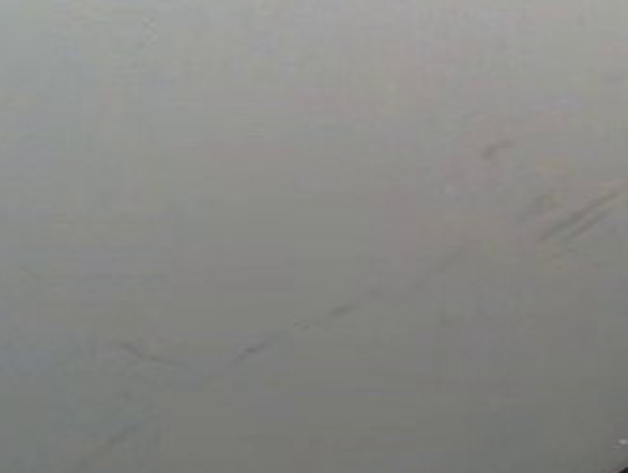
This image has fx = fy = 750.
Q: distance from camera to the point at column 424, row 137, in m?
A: 0.401 metres
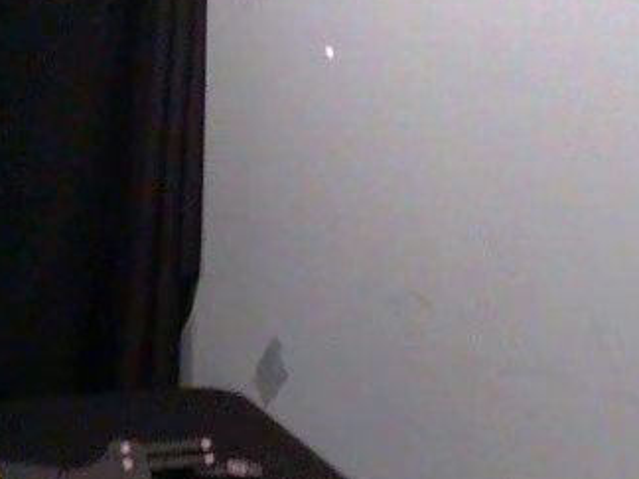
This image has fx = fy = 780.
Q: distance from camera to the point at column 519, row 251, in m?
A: 0.528 metres
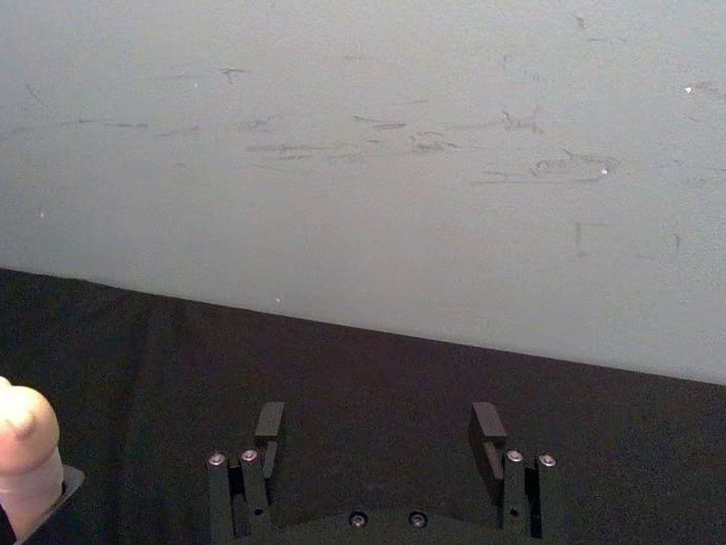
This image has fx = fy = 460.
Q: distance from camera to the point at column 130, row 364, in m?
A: 0.374 metres
